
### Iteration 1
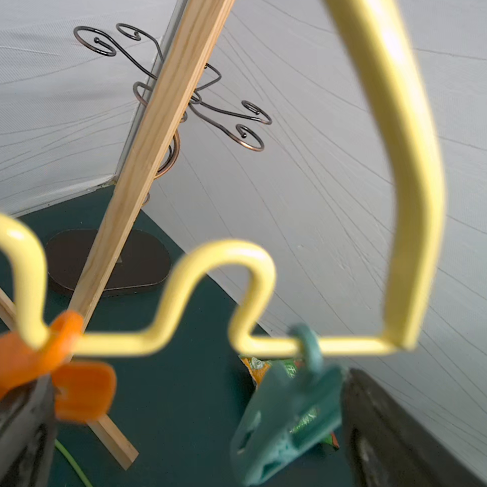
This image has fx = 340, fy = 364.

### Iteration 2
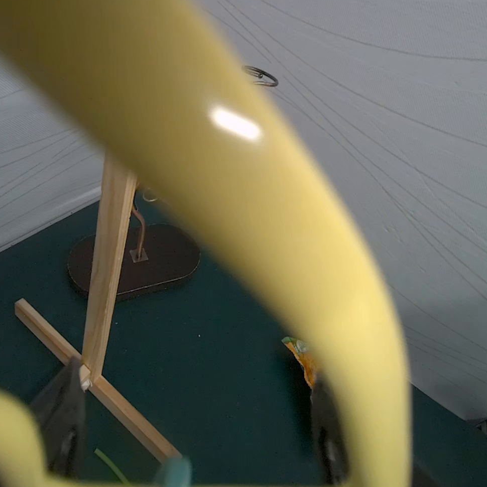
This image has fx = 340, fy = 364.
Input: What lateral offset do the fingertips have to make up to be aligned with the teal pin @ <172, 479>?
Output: Left: 0.5cm
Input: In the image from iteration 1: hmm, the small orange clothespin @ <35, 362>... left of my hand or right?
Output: Left
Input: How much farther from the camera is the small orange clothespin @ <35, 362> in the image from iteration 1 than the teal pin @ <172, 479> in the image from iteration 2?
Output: 2.4cm
